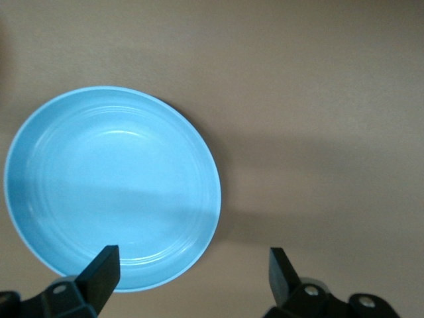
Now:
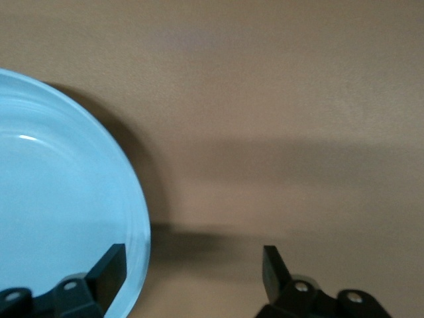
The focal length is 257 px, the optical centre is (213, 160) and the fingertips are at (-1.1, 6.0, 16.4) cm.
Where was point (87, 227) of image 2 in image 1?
[170, 199]
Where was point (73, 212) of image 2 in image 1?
[161, 188]
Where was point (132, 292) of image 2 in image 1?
[199, 250]
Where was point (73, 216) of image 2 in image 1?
[161, 190]
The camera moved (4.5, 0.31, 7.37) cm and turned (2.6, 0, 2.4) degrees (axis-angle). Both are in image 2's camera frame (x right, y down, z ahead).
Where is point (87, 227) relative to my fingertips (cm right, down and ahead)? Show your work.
Match in image 1: (170, 199)
Lens distortion: small
Without the rotation = (170, 199) rotated by (-2.6, 0, -2.4) degrees = (172, 213)
Disparity in x = 172 - 87 = 85 px
Pixels from centre = 172 - 213 = -41 px
Depth = (focal length * move right - pixels from centre * move ahead) / disparity = (257 * 4.5 - (-41) * 7.37) / 85 = (1156.5 - (-302.17)) / 85 = 1458.67 / 85 = 17.2 cm
Right of the camera = (x - centre x) * depth / focal length = (87 - 213) * 17.2 / 257 = -8.4 cm
Down from the camera = (y - centre y) * depth / focal length = (227 - 160) * 17.2 / 257 = 4.5 cm
From the fingertips = (right, down, depth) - fingertips = (-8.4, 4.5, 17.2) - (-1.1, 6.0, 16.4) = (-7.3, -1.5, 0.8) cm
Between the fingers? no
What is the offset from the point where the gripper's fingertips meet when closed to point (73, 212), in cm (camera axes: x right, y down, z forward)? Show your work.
Match in image 1: (161, 188)
Lens distortion: small
Without the rotation = (161, 188) rotated by (-2.6, 0, -2.4) degrees = (162, 202)
Disparity in x = 162 - 73 = 89 px
Pixels from centre = 162 - 213 = -51 px
Depth = (focal length * move right - pixels from centre * move ahead) / disparity = (257 * 4.5 - (-51) * 7.37) / 89 = (1156.5 - (-375.87)) / 89 = 1532.37 / 89 = 17.2 cm
Right of the camera = (x - centre x) * depth / focal length = (73 - 213) * 17.2 / 257 = -9.4 cm
Down from the camera = (y - centre y) * depth / focal length = (212 - 160) * 17.2 / 257 = 3.5 cm
From the fingertips = (right, down, depth) - fingertips = (-9.4, 3.5, 17.2) - (-1.1, 6.0, 16.4) = (-8.3, -2.5, 0.8) cm
Between the fingers? no
